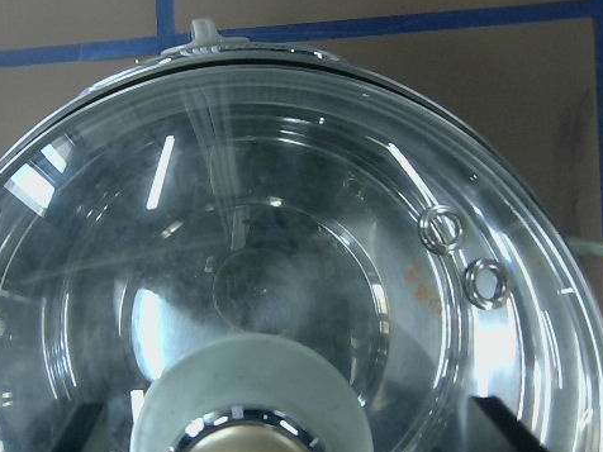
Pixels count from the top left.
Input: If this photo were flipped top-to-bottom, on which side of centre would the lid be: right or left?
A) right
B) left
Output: B
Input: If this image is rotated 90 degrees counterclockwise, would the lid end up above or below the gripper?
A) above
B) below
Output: B
